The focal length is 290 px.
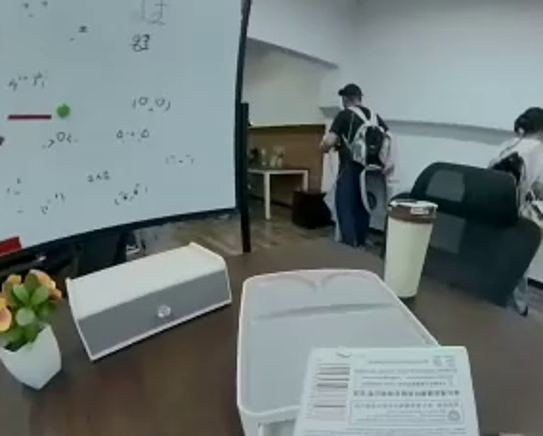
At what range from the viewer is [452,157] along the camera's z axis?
8.665ft

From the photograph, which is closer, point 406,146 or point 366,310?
point 366,310

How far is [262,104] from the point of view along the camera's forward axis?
4.288m

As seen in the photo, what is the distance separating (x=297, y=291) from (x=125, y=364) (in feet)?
0.854

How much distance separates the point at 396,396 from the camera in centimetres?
7.9

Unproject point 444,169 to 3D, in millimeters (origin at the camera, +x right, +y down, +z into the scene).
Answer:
(543, -189, 849)

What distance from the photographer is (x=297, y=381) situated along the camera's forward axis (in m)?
0.216

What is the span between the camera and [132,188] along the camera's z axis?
798mm

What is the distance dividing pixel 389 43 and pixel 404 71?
44.0cm

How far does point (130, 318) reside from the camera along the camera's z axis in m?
0.415

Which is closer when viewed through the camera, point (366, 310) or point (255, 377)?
point (255, 377)

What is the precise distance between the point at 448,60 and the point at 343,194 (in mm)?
1780

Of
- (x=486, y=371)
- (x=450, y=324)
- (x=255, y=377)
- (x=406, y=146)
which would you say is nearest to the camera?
(x=255, y=377)

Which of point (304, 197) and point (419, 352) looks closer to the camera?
point (419, 352)

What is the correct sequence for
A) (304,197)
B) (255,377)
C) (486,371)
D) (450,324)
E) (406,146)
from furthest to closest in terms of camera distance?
(304,197) → (406,146) → (450,324) → (486,371) → (255,377)

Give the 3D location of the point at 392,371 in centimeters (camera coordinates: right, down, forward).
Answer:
(4.1, 5.4, 8.6)

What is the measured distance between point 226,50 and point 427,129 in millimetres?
2717

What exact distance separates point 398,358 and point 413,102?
3.447 meters

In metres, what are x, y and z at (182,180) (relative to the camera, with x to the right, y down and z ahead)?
(-0.246, -0.106, 0.862)

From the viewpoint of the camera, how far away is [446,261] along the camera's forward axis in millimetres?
765

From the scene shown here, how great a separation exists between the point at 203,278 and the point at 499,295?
0.766 meters

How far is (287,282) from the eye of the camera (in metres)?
0.402

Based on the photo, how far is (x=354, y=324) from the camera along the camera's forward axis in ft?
0.964
